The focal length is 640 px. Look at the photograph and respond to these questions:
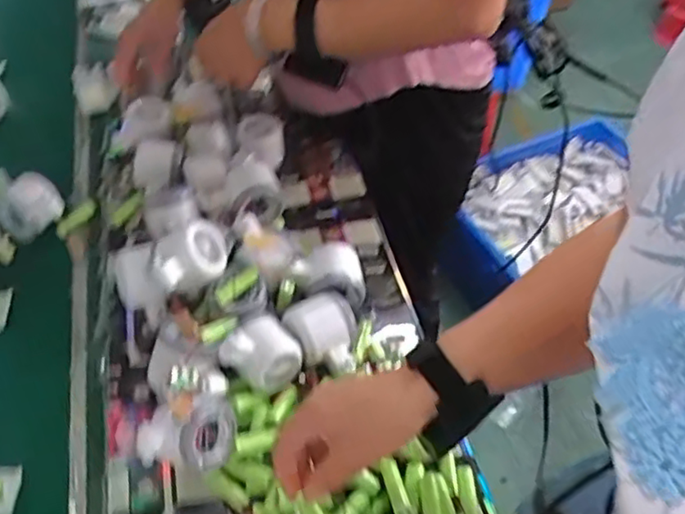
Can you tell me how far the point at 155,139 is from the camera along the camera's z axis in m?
0.745

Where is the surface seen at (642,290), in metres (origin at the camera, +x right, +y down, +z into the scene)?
(0.110, 0.013, 0.250)

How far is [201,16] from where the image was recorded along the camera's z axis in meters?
0.873

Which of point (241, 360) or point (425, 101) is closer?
point (241, 360)

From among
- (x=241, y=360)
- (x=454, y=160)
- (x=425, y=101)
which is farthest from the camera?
(x=454, y=160)

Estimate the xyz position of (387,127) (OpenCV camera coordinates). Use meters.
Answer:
(0.051, -0.150, 0.755)

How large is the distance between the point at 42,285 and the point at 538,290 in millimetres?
512

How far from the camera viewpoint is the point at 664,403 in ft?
0.748

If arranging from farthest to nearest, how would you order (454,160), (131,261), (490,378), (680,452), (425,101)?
(454,160) > (425,101) > (131,261) > (490,378) > (680,452)

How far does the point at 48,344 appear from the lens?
63.7 centimetres

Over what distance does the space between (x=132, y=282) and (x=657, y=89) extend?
0.498m

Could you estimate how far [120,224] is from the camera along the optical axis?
0.711 m

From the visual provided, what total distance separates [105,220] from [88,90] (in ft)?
0.785

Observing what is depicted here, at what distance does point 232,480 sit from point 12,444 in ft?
0.698

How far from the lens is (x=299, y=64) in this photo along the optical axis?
0.696 m

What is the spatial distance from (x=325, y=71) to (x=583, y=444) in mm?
921

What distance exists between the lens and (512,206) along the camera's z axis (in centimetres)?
149.6

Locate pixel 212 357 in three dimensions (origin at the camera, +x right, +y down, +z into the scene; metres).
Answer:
(-0.116, 0.089, 0.558)

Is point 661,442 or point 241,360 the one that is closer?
point 661,442

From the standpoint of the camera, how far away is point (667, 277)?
245mm

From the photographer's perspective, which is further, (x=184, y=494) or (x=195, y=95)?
(x=195, y=95)

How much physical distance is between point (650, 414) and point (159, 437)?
374 mm

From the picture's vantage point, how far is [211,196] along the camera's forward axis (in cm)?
67.9
